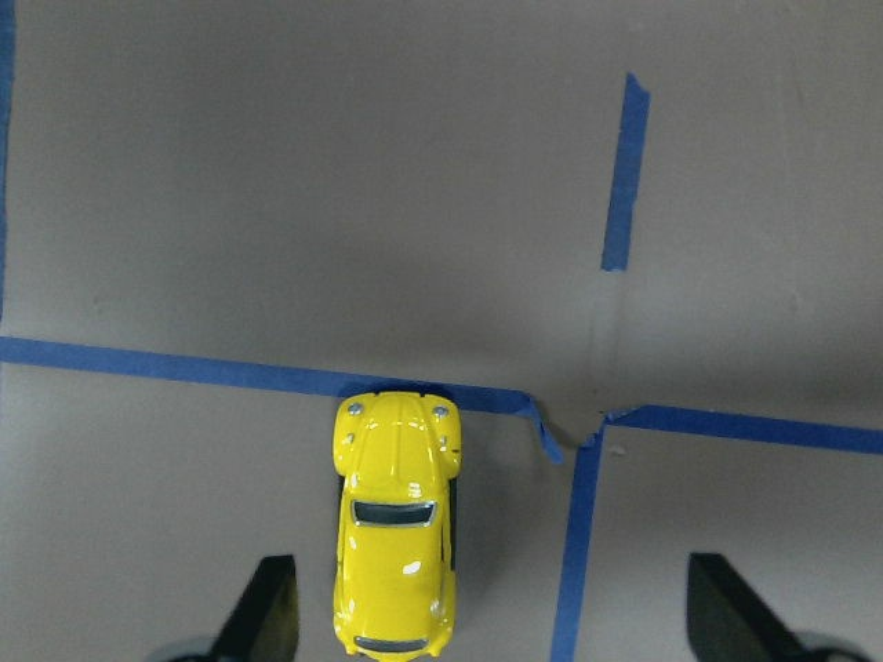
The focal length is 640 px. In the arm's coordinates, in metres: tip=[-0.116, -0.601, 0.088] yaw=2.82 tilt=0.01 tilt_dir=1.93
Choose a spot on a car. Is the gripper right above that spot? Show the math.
Car: at (396, 437)
Spot straight below the gripper: (473, 448)
Error right in the picture ≈ -0.030 m
Error up in the picture ≈ 0.011 m
Picture right, in the arm's axes = (cos(yaw), sin(yaw)) = (cos(2.82), sin(2.82)) = (-0.949, 0.316)
Picture up, in the arm's axes = (-sin(yaw), cos(yaw)) = (-0.316, -0.949)
Move = error right × picture right + error up × picture up = -0.030 × (-0.949, 0.316) + 0.011 × (-0.316, -0.949) = (0.025, -0.020) m
New position = tip + move = (-0.116, -0.601) + (0.025, -0.020) = (-0.091, -0.621) m
Distance to move = √(0.025² + (-0.020)²) = 0.032 m
Lined up (within 0.02 m)? 0.032 ≥ 0.02, so no
